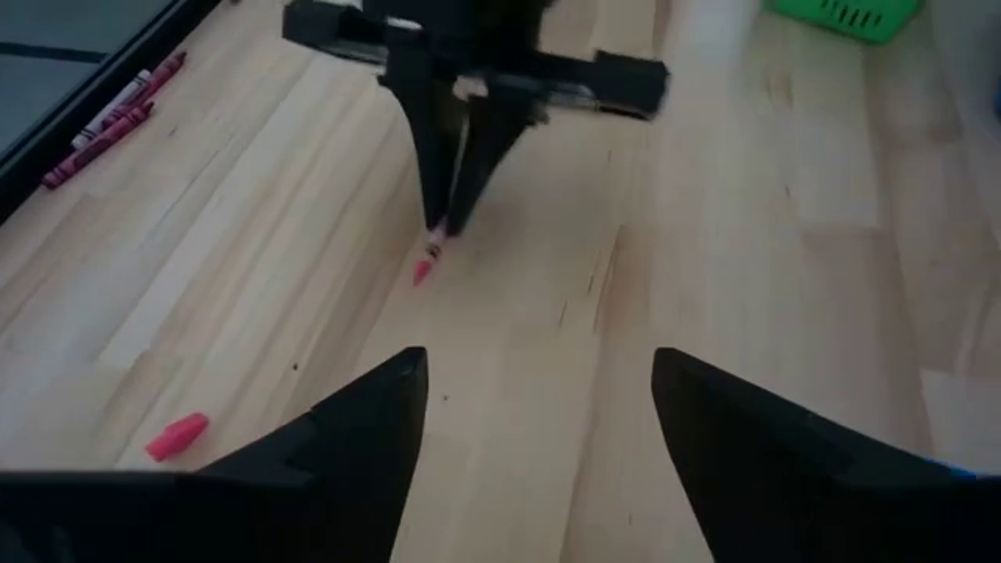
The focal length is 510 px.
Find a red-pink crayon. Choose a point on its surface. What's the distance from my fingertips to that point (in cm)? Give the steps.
Where the fingertips would meet: at (550, 374), depth ≈ 11.0 cm
Red-pink crayon: at (74, 163), depth ≈ 34.2 cm
Ahead = object depth - fingertip depth = 34.2 - 11.0 = 23.2 cm
Right of the fingertips ≈ -30.3 cm
Down from the fingertips ≈ -10.3 cm
Straight-line distance = √(ahead² + right² + down²) = √(23.2² + (-30.3)² + (-10.3)²) = 39.5 cm
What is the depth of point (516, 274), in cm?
26.9
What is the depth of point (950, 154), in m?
0.29
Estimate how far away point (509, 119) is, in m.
0.23
